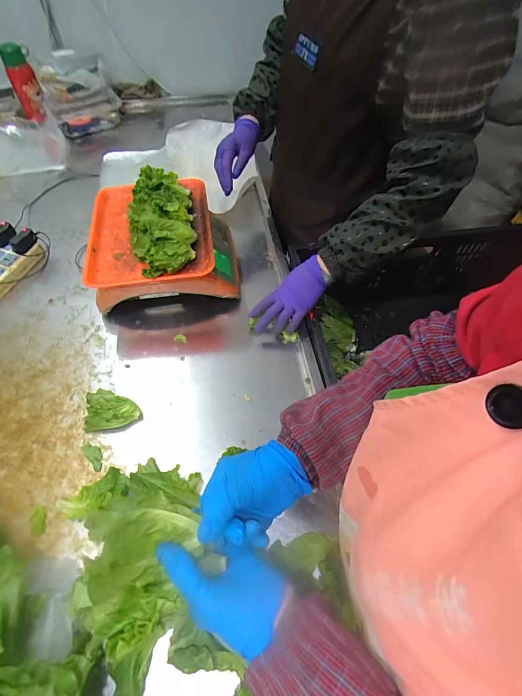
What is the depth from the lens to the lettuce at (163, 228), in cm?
63.0
